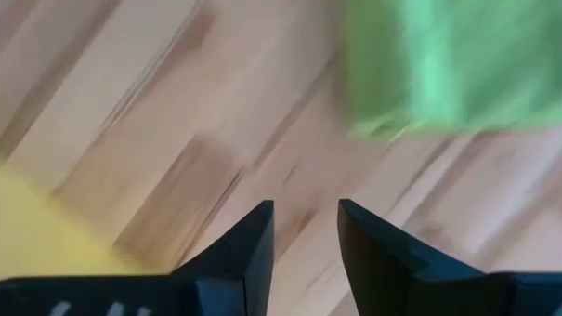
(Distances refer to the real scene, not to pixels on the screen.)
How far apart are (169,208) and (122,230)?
1.29 inches

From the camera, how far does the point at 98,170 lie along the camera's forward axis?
0.184 m

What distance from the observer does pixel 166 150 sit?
0.600 feet

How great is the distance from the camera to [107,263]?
0.599 feet

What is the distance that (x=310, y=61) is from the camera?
0.181m

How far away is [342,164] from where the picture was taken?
0.590 feet

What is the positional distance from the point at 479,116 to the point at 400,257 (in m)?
0.151

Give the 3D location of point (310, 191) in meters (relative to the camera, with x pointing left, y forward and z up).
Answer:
(-0.018, 0.180, -0.020)

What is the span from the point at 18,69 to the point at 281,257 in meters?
0.202

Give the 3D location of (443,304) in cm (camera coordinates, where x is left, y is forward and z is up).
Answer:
(-2.7, 4.9, -2.4)

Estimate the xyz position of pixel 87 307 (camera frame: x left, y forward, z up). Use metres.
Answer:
(0.023, 0.035, -0.018)

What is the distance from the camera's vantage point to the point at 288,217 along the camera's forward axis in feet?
0.592

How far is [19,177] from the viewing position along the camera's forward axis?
0.609 ft

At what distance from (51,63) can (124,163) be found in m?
0.078

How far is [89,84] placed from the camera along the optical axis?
0.185m

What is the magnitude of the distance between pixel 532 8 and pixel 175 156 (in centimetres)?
22.8

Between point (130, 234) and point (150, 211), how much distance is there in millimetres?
19

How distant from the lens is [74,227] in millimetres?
184
